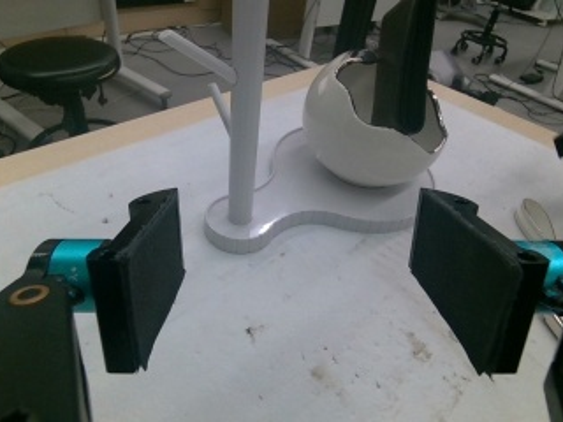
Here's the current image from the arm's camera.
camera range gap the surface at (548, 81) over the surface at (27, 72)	173.1 centimeters
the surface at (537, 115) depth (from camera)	223.5 centimeters
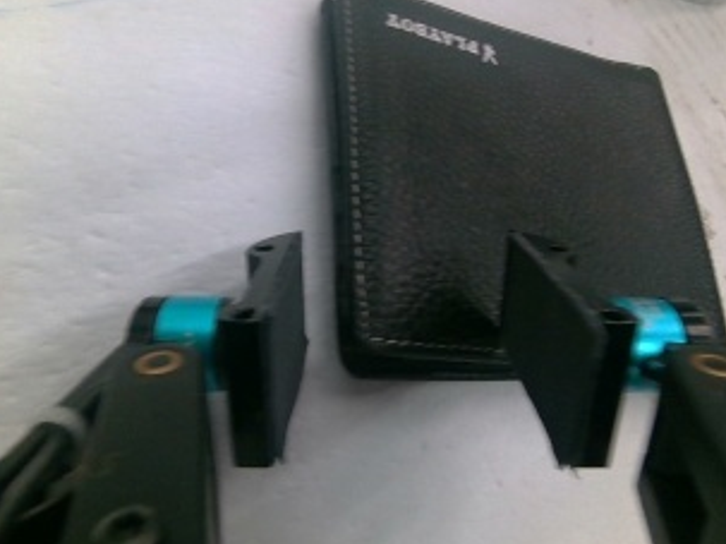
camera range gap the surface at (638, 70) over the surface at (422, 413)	5.6 centimeters
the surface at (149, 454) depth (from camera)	5.3 centimeters
